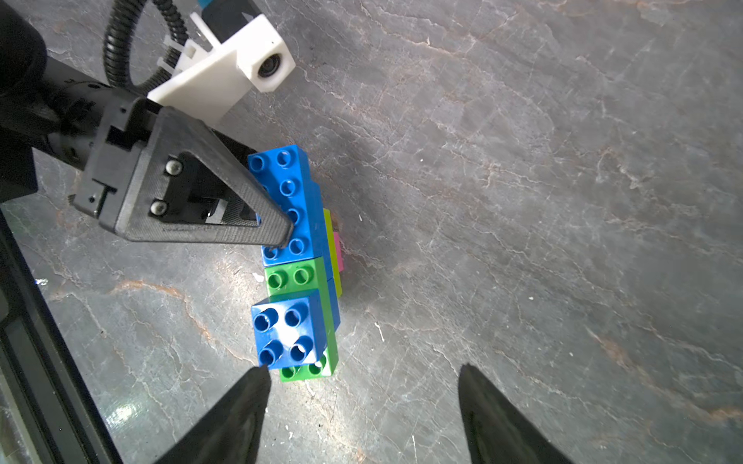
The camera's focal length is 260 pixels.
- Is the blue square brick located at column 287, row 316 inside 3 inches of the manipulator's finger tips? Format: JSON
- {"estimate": true}
